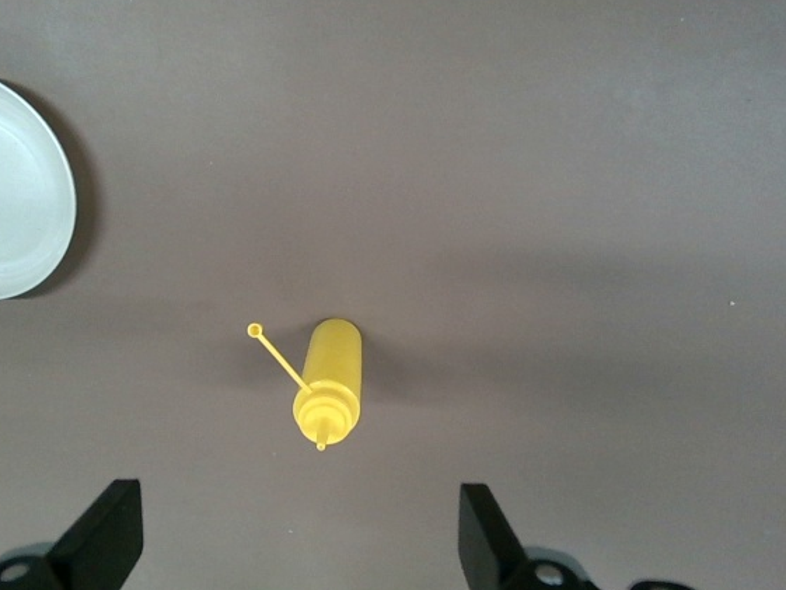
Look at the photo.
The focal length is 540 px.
Need the left-right offset of the yellow squeeze bottle seen at (x=327, y=401) wrt the fingertips. Give it in m.
Right by 0.003 m.

What's the range from the camera to the yellow squeeze bottle seen at (x=327, y=401)? Give it in m.
Approximately 0.373 m.

